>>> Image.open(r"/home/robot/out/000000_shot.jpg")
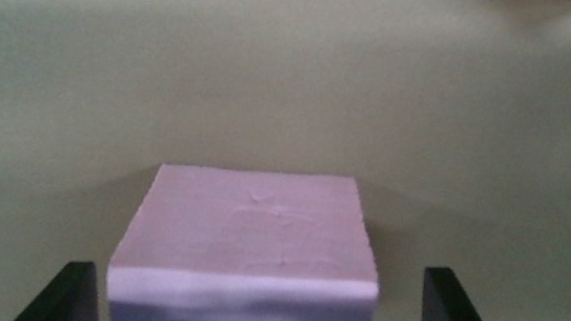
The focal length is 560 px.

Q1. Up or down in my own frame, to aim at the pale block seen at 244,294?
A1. up

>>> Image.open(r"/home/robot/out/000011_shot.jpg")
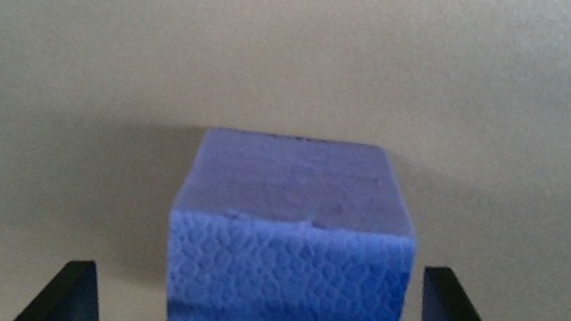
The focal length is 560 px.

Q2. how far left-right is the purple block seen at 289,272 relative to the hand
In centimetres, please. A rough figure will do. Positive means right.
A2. 1

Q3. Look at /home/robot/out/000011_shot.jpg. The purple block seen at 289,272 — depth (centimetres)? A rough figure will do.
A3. 13

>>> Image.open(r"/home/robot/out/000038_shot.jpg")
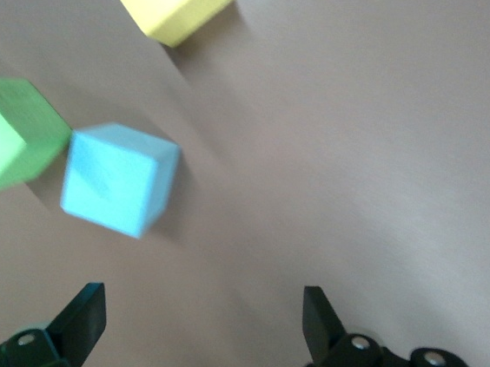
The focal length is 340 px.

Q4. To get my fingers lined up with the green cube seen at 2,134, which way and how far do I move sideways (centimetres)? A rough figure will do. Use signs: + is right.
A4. -15

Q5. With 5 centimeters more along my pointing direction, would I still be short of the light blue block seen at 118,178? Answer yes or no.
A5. Yes.

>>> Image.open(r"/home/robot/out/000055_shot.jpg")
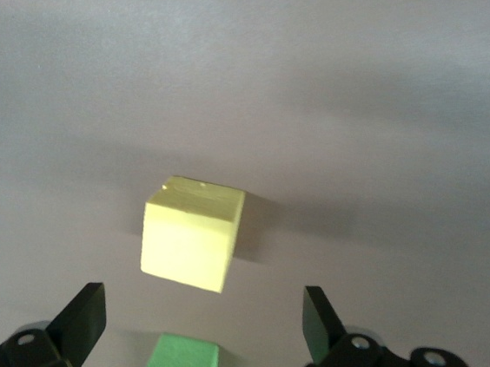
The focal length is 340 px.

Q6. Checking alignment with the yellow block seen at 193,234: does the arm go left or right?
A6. left

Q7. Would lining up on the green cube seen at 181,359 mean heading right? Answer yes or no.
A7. No.

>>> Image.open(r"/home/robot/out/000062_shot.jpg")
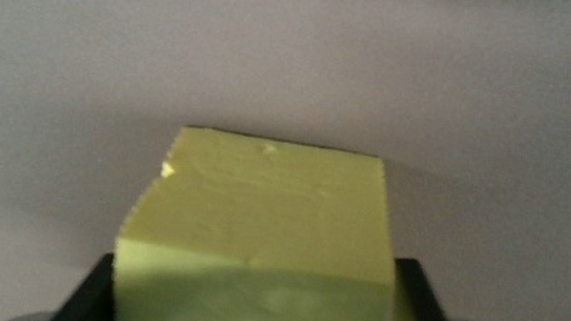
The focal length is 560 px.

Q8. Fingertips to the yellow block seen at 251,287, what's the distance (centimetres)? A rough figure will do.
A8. 4

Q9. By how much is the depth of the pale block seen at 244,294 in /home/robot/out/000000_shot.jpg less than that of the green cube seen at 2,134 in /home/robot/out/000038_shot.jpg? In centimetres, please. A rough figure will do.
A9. 11

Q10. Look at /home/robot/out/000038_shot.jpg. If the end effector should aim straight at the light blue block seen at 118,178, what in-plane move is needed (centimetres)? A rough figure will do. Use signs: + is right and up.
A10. (-6, 6)

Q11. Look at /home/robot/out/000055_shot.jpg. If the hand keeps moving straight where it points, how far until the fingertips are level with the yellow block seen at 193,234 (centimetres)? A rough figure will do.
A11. 7

